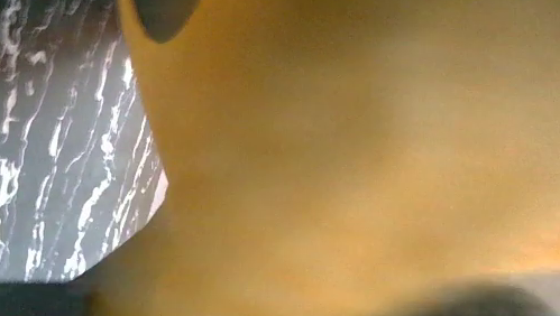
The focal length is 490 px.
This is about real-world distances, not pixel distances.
- the spot at column 15, row 80 to the spot at column 53, row 184 dist: 12 cm
